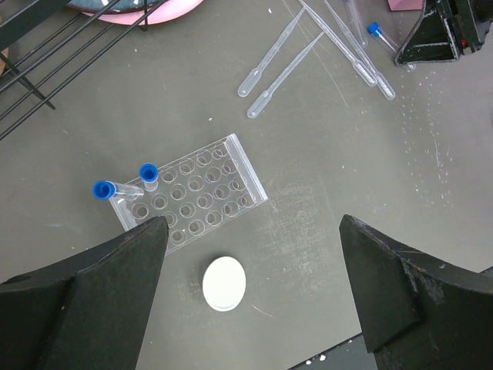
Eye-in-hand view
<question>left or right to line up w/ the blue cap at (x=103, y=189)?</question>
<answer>Left, I think.</answer>
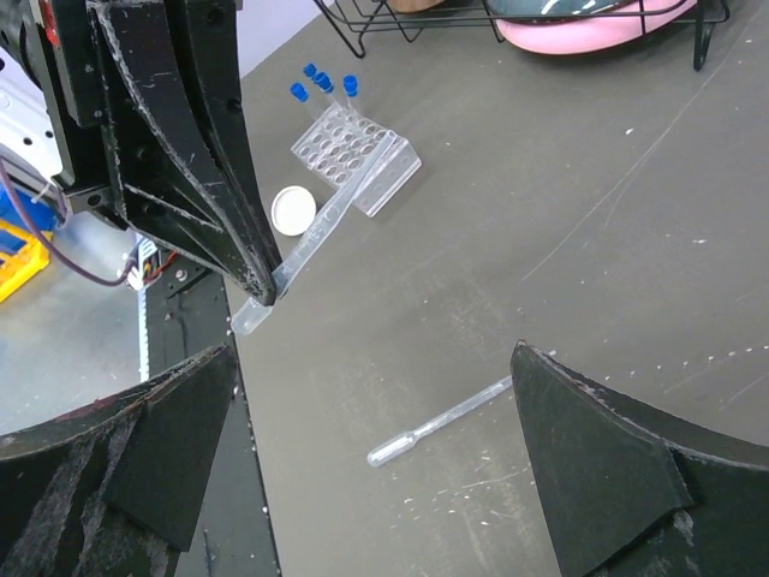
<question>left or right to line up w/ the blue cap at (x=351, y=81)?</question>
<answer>Left, I think.</answer>
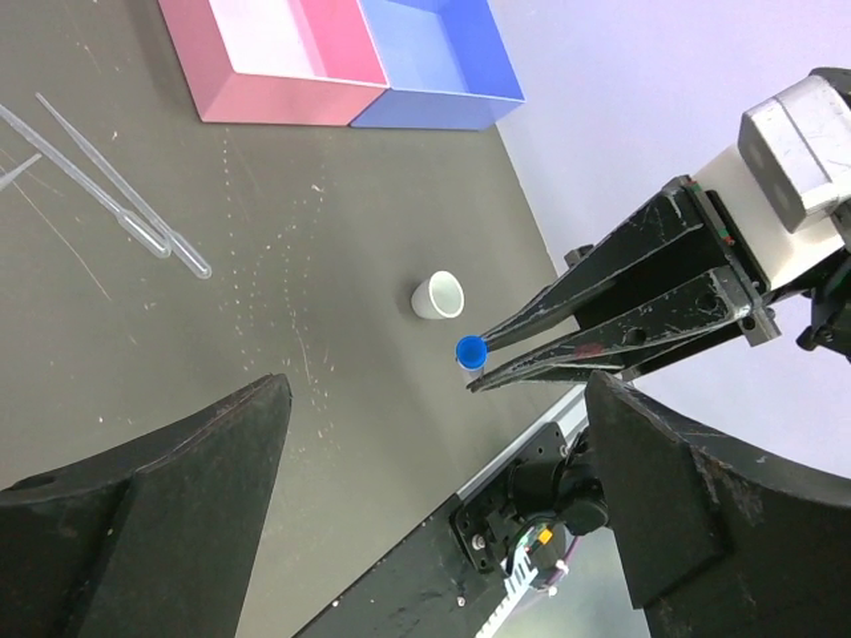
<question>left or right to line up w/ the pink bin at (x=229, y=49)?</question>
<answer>Left, I think.</answer>
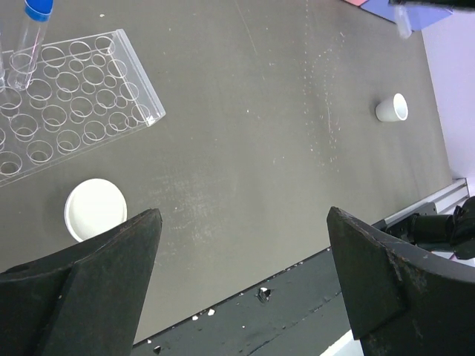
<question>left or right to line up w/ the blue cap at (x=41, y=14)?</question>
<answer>Left, I think.</answer>
